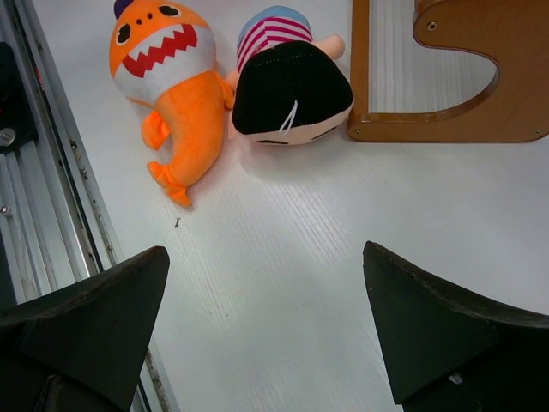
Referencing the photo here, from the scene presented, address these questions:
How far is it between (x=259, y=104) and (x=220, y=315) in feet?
0.675

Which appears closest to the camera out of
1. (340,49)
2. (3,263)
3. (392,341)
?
(392,341)

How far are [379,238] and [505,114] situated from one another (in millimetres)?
155

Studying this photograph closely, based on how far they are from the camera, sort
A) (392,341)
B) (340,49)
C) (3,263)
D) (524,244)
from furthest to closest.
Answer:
(3,263), (340,49), (524,244), (392,341)

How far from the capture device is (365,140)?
362mm

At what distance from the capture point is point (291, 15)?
0.363 metres

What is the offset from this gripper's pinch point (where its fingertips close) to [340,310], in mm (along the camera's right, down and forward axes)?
(65, 76, 168)

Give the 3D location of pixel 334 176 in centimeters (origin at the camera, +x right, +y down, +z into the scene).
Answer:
(6.1, -3.4, 36.1)

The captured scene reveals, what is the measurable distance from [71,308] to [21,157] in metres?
0.477

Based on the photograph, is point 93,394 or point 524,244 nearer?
point 93,394

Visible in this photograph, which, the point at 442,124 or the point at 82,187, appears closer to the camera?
the point at 442,124

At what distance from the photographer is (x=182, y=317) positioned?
1.119 feet

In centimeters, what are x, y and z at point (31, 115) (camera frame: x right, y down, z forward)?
(-33.7, -12.8, 46.1)

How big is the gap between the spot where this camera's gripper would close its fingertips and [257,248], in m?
0.203

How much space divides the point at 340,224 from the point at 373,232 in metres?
0.034

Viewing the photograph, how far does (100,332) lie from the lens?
0.303ft

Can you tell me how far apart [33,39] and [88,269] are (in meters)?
0.400

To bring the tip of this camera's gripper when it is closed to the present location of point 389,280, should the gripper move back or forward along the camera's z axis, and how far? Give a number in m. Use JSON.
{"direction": "back", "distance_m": 0.036}

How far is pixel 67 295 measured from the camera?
89mm

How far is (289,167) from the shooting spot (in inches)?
14.70

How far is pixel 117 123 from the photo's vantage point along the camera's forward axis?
43.7 cm

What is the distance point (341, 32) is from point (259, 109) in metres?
0.198

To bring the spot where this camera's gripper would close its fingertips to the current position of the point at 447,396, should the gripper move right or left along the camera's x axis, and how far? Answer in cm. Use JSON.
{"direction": "right", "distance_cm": 4.5}

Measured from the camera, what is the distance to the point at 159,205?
38.7 centimetres

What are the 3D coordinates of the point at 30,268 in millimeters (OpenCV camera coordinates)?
(-286, 69, 390)

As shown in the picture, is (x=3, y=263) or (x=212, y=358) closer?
(x=212, y=358)

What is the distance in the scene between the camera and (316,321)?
318 mm
